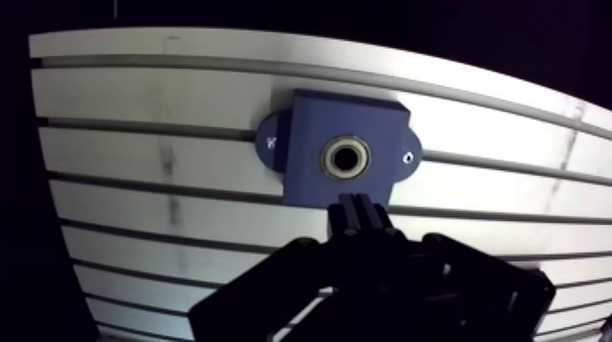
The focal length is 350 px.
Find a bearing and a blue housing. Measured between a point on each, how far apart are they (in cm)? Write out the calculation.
Bearing: pixel (346, 157), depth ≈ 22.6 cm
Blue housing: pixel (310, 136), depth ≈ 21.9 cm
Gap across the image ≈ 2.7 cm
Depth gap = 22.6 - 21.9 = 0.7 cm
Distance = √(gap across the image² + depth gap²) = √(2.7² + 0.7²) = 2.8 cm
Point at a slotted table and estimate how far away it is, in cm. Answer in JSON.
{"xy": [137, 109], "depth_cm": 23.3}
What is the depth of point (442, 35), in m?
0.215
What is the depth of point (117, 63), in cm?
22.3
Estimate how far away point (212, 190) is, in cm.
26.8
